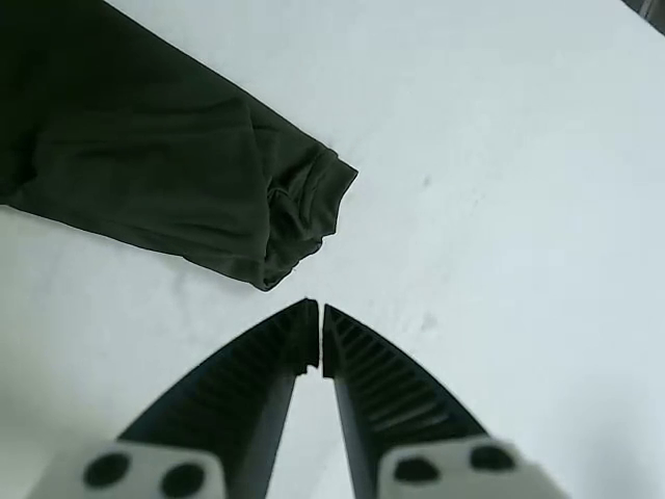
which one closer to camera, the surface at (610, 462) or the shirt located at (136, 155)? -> the shirt located at (136, 155)
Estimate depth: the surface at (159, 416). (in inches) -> 3.4 inches
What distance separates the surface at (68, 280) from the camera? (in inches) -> 10.9 inches
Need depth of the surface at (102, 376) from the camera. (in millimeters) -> 277 millimeters
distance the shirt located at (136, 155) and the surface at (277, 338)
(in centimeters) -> 21.1 centimeters
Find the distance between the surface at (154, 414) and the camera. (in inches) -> 3.5 inches
